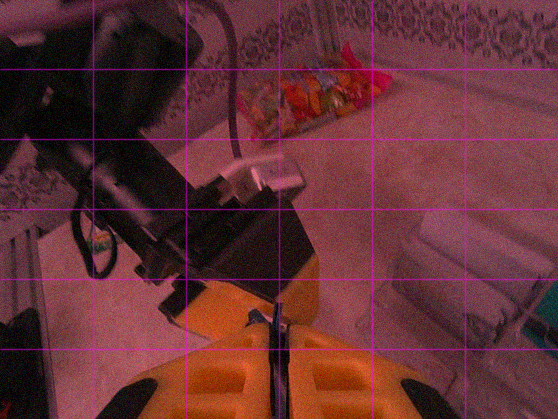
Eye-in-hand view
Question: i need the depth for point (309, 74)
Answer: 23.4 inches.

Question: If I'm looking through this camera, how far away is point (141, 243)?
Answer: 7.2 inches.

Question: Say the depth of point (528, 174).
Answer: 16.0 inches.

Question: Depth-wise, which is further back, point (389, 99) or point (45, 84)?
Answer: Point (389, 99).

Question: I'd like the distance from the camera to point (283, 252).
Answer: 6.8 inches.

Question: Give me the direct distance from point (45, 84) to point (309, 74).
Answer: 18.9 inches.

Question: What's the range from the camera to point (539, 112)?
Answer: 18.3 inches.

